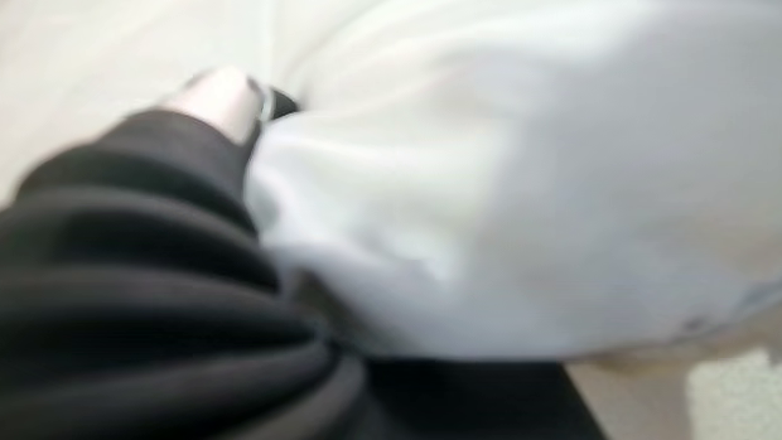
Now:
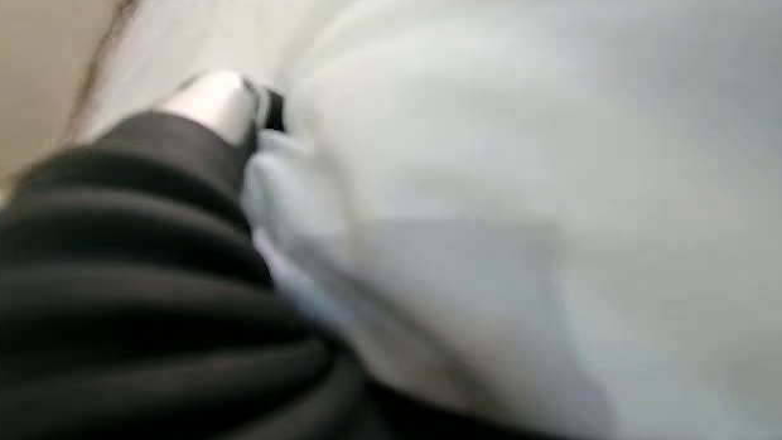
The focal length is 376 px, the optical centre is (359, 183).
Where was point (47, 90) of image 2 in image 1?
out of view
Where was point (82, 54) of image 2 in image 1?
out of view
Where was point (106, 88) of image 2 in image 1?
out of view
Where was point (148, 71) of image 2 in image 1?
out of view
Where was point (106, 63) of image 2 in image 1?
out of view
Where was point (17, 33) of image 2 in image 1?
out of view
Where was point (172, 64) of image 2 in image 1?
out of view
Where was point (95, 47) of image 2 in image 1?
out of view
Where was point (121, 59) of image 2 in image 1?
out of view
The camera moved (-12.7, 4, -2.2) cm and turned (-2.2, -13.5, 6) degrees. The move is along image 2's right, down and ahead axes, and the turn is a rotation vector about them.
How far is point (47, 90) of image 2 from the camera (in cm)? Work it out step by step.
In image 1: out of view, so can't triangulate
Depth by eye ≈ 52.8 cm
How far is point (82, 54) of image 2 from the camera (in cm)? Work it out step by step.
In image 1: out of view, so can't triangulate
Depth by eye ≈ 58.5 cm
